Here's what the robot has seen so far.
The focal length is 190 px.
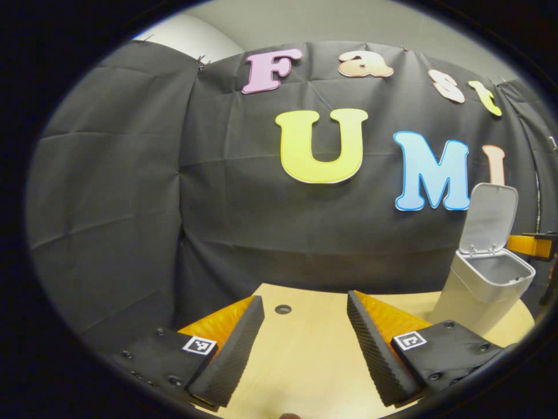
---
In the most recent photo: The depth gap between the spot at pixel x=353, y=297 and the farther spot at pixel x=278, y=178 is 59.6 centimeters.
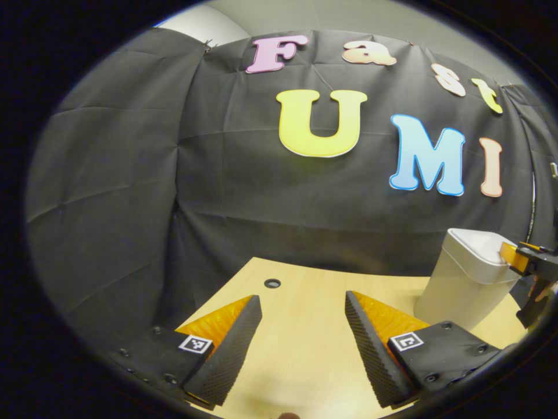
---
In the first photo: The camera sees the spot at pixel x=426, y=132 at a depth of 52.1 centimeters.
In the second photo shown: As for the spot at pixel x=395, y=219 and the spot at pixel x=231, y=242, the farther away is the spot at pixel x=231, y=242.
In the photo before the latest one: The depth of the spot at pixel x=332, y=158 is 66.7 centimeters.
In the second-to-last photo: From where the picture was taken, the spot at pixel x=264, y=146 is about 72.7 centimeters away.
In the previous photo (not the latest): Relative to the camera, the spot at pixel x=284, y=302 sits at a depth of 64.5 centimeters.
